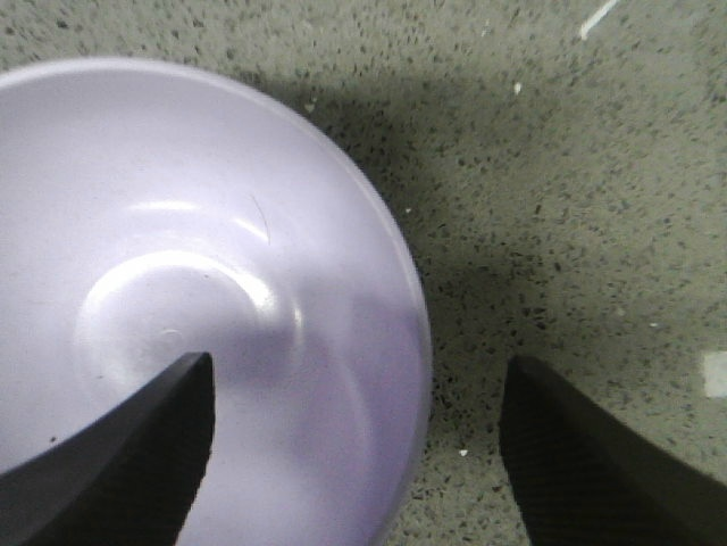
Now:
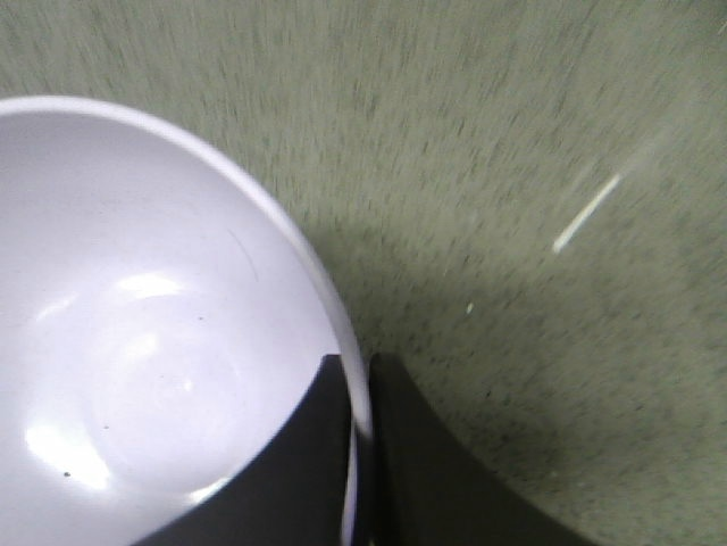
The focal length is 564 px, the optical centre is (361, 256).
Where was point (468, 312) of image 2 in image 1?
[514, 94]
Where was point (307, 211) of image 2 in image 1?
out of view
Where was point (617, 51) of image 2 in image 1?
out of view
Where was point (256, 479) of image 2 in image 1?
on the gripper
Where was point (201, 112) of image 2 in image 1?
out of view
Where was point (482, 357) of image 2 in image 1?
[529, 160]
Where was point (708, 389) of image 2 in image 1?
out of view
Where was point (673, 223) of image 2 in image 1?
out of view
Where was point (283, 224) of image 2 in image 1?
moved
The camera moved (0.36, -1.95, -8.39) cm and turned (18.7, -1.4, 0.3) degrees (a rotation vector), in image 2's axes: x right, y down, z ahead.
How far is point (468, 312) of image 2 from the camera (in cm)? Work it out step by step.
Match in image 1: (514, 94)
Lens distortion: small
With the camera's turn undone = (514, 94) rotated by (-18.7, 1.4, -0.3) degrees = (522, 281)
Disparity in x = 522 − 468 = 54 px
Pixels from centre = 522 − 361 = 161 px
Depth = (focal length × move right − pixels from centre × move ahead) / disparity = (564 × 0.36 − 161 × (-8.39)) / 54 = (203.04 − (-1350.79)) / 54 = 1553.83 / 54 = 28.8 cm
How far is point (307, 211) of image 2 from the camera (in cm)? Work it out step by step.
Match in image 1: out of view, so can't triangulate
Depth by eye ≈ 30.2 cm
